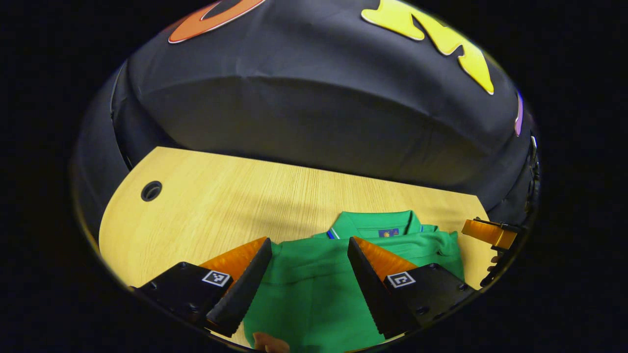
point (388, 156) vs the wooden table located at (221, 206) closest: The wooden table located at (221, 206)
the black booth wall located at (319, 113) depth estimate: 21.2 centimeters
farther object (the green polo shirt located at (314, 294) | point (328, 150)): Point (328, 150)
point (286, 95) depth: 19.3 centimeters
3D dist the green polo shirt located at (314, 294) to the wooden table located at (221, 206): 17.9 centimeters
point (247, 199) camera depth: 21.5 centimeters
